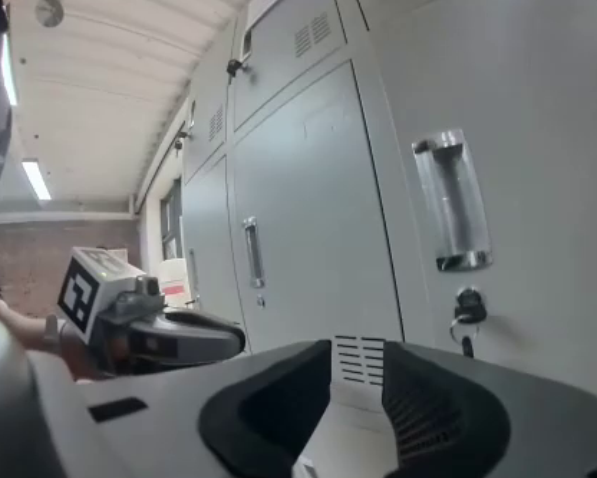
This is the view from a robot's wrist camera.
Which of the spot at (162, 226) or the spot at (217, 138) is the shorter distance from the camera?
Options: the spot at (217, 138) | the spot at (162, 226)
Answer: the spot at (217, 138)
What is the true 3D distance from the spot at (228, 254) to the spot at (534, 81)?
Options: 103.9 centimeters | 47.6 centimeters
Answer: 47.6 centimeters
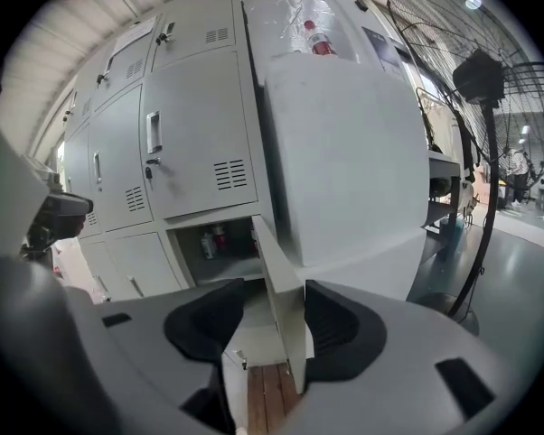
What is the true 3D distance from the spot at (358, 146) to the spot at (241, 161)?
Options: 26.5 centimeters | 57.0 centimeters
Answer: 26.5 centimeters
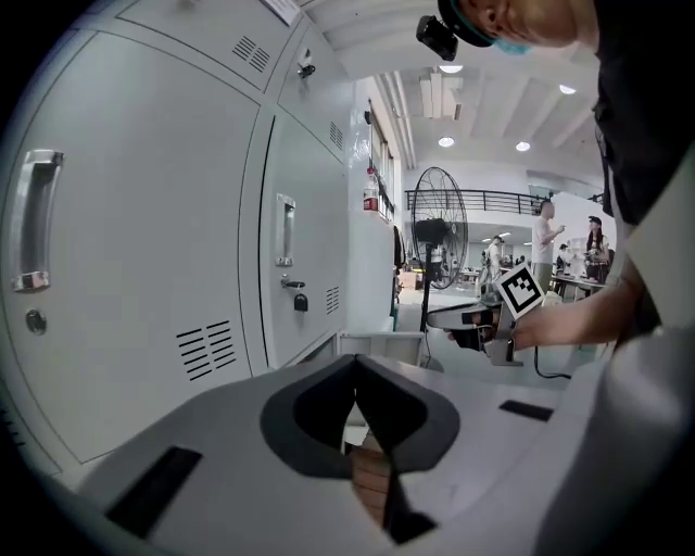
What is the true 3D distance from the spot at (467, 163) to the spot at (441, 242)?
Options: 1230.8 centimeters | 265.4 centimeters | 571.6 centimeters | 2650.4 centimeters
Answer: 571.6 centimeters
